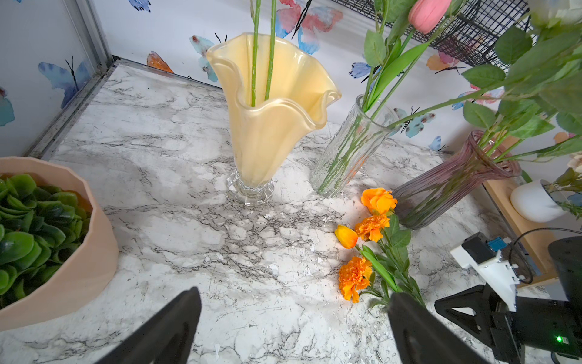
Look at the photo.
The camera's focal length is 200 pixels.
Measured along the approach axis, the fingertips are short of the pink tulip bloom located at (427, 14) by 24.1 cm.
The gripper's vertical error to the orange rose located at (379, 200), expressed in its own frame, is 12.5 cm down.
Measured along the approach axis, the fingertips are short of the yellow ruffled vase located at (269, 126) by 15.2 cm.
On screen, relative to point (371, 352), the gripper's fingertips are higher.
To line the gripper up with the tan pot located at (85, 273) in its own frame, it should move 20.1 cm left and 7.1 cm down.
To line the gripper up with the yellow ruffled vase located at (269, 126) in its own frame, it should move 2.5 cm left and 4.3 cm up.
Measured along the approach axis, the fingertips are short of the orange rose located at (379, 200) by 29.7 cm.
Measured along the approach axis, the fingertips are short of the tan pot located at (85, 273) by 7.7 cm.
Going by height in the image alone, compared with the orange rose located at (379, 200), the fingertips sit lower.
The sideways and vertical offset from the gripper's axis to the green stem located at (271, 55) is 2.7 cm left and 10.9 cm up.
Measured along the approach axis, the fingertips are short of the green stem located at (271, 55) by 22.5 cm.
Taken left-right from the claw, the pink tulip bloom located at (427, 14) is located 16.0 cm right.
